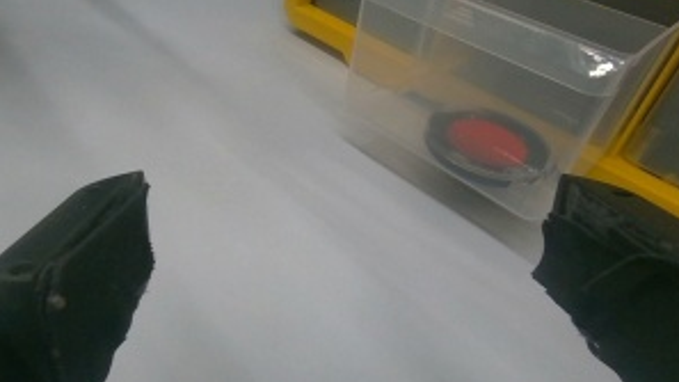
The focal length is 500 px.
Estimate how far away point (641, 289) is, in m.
0.07
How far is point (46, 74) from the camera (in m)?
0.31
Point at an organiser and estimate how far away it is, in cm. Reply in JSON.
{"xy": [508, 49], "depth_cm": 18.2}
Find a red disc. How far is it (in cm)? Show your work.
Location: (483, 140)
Edges: (448, 130), (526, 156)
Span in pixels = √((526 - 448)² + (156 - 130)²) = 82 px
True span ≈ 3.5 cm
Distance from the camera = focal length × true span / span in pixels = 500 × 3.5 / 82 = 21.3 cm
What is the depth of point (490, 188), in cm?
22.5
